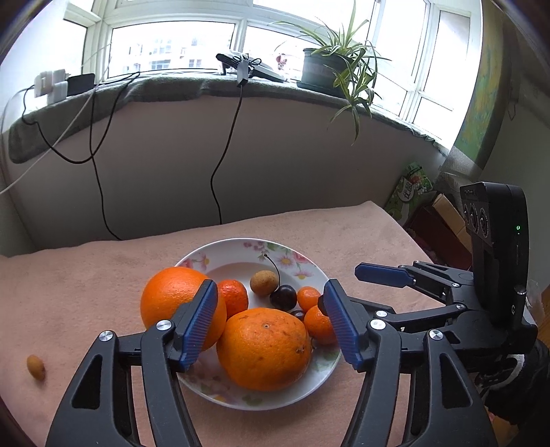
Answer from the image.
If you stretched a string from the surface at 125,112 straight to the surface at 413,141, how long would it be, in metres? 0.830
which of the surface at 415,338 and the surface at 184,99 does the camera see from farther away surface at 184,99
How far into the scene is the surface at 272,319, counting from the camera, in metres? 0.148
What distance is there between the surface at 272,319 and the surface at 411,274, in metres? 0.129
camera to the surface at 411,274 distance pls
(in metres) 0.158
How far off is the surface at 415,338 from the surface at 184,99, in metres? 0.387
